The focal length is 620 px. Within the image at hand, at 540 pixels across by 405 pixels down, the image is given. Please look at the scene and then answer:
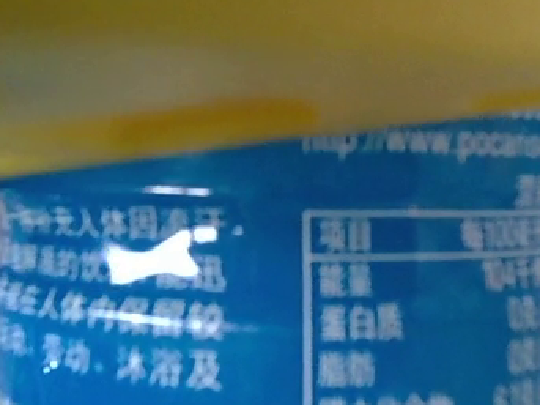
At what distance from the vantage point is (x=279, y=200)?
57mm

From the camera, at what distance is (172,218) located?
0.192ft

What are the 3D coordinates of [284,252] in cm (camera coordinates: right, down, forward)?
(0.1, 0.5, 5.7)

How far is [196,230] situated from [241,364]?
0.01 m

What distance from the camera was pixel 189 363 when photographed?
58 millimetres

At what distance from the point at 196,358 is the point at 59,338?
14 millimetres

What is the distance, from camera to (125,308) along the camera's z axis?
0.06m

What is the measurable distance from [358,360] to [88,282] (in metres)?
0.03

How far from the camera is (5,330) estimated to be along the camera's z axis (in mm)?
66

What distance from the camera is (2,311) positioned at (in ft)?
0.22

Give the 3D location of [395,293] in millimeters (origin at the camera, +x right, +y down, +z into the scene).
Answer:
(12, 8, 58)

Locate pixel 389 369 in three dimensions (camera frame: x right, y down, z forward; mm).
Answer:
(11, 15, 57)

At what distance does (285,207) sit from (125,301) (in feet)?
0.06

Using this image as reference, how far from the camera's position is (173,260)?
0.06m

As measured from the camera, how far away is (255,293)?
0.06 meters

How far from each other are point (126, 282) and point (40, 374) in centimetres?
1.3

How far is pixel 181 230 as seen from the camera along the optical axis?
0.06 meters
